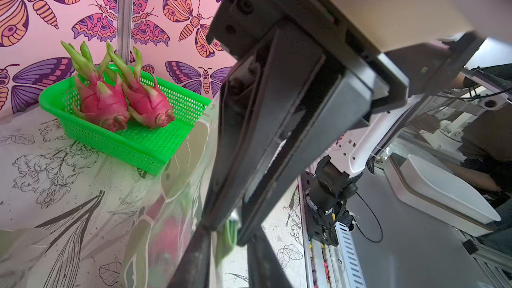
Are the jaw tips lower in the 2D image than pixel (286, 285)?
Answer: no
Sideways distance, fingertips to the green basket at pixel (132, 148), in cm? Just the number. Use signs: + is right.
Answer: -18.7
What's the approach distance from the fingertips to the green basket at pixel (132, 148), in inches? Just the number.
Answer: 10.3
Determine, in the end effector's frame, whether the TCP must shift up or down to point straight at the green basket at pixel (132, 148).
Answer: down
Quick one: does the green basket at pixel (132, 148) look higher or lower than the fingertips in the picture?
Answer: higher
